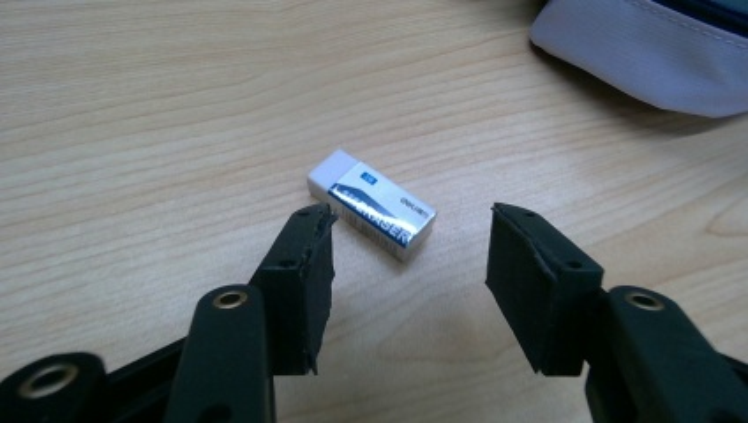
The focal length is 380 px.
Along its longest axis, the white eraser measures 4.4 cm.
A grasp on the white eraser requires a jaw opening of about 1.9 cm.
In this image, the depth of the white eraser is roughly 12.4 cm.
